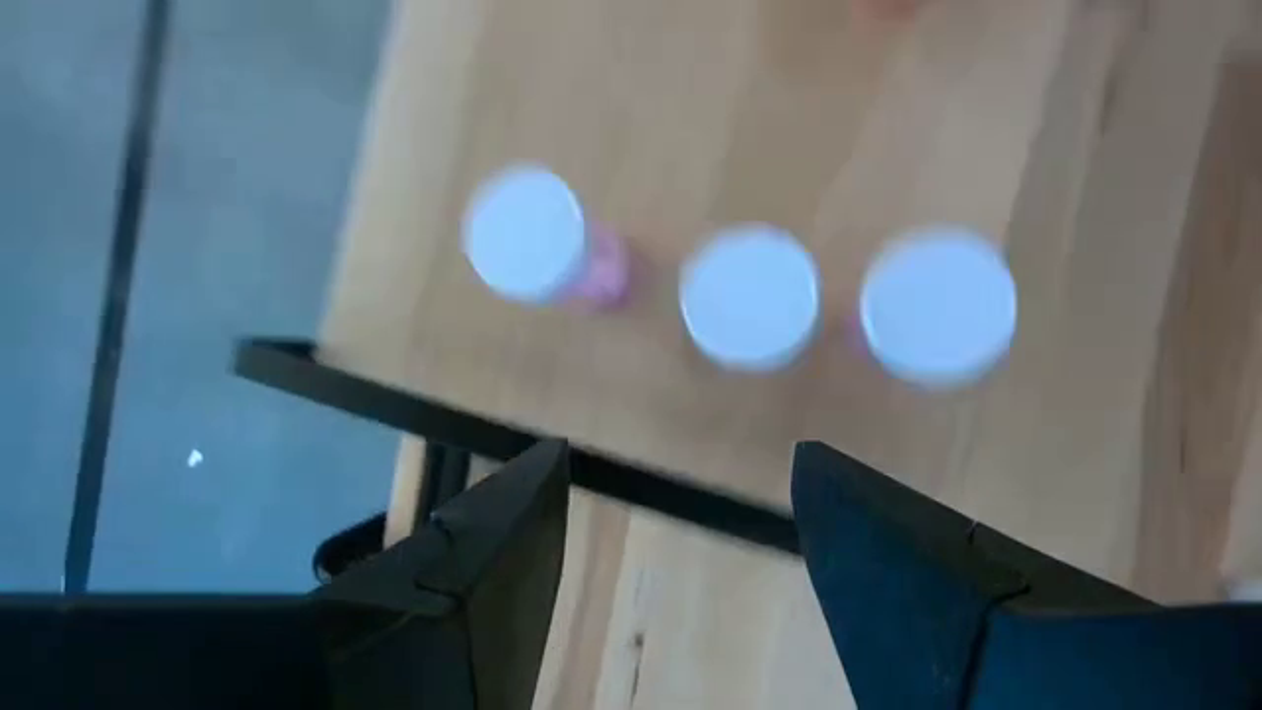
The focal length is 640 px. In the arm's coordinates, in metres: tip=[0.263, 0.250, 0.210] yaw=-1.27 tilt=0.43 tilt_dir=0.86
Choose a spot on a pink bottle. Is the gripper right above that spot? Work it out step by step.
Pink bottle: pixel (545, 255)
Where the gripper would land: (734, 428)
Gap right in the image ≈ -0.032 m
Gap up in the image ≈ 0.040 m
Image right, in the arm's axes = (cos(yaw), sin(yaw)) = (cos(-1.27), sin(-1.27)) = (0.296, -0.955)
Image up, in the arm's axes = (-sin(yaw), cos(yaw)) = (0.955, 0.296)
Move = gap right * image right + gap up * image up = -0.032 * (0.296, -0.955) + 0.040 * (0.955, 0.296) = (0.029, 0.042) m
Target = tip + move = (0.263, 0.250) + (0.029, 0.042) = (0.292, 0.292) m
Distance to move = sqrt(0.029^2 + 0.042^2) = 0.051 m
Lined up (within 0.02 m)? 0.051 >= 0.02, so no
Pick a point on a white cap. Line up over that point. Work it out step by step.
White cap: pixel (752, 275)
Where the gripper would land: (734, 428)
Gap right in the image ≈ 0.009 m
Gap up in the image ≈ 0.035 m
Image right, in the arm's axes = (cos(yaw), sin(yaw)) = (cos(-1.27), sin(-1.27)) = (0.296, -0.955)
Image up, in the arm's axes = (-sin(yaw), cos(yaw)) = (0.955, 0.296)
Move = gap right * image right + gap up * image up = 0.009 * (0.296, -0.955) + 0.035 * (0.955, 0.296) = (0.036, 0.002) m
Target = tip + move = (0.263, 0.250) + (0.036, 0.002) = (0.299, 0.252) m
Distance to move = sqrt(0.036^2 + 0.002^2) = 0.036 m
Lined up to begin with (within 0.02 m)? 0.036 >= 0.02, so no
